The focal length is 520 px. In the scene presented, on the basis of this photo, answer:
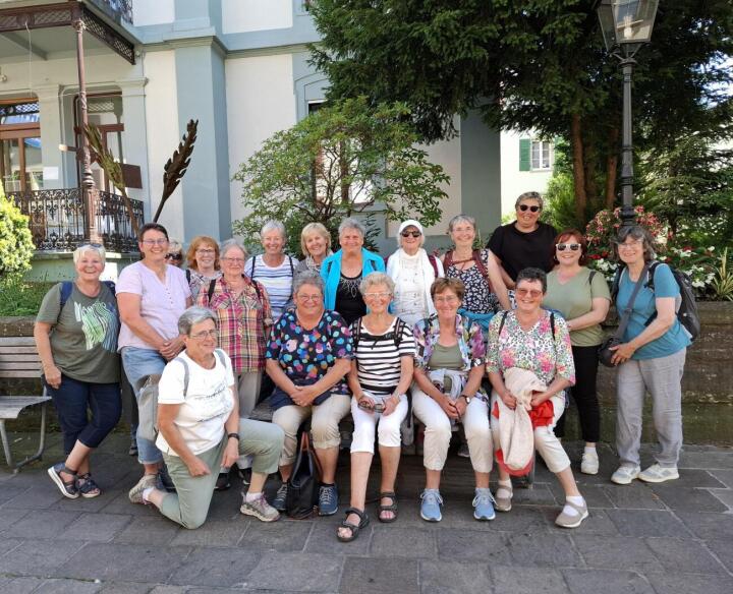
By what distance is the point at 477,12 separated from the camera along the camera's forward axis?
571 cm

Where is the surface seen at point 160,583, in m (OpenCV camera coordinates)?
(-1.07, 1.49, 2.69)

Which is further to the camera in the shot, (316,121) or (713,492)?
(316,121)

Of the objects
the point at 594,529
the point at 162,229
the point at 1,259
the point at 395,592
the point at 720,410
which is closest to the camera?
the point at 395,592

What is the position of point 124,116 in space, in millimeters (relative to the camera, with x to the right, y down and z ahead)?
(-4992, -3731, 10695)

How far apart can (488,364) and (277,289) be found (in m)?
1.80

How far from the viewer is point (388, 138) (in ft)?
20.9

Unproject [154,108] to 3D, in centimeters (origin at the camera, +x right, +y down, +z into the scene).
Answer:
(-434, -386, 1059)

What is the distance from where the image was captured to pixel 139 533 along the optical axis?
3195 mm

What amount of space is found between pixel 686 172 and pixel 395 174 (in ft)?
22.7

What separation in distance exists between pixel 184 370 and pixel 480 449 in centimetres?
194

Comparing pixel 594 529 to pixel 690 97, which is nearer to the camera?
pixel 594 529

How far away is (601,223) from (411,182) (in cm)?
230

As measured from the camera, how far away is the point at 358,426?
3.40 meters

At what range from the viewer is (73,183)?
11.3 m

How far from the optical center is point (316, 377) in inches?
144

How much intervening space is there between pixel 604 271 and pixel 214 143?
778 cm

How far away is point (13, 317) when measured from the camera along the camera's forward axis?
5246 mm

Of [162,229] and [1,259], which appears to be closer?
[162,229]

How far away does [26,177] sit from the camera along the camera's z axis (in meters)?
11.9

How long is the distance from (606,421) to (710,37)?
4698mm

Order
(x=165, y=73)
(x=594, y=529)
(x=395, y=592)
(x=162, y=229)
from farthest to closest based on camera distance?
(x=165, y=73)
(x=162, y=229)
(x=594, y=529)
(x=395, y=592)

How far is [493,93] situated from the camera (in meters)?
7.04
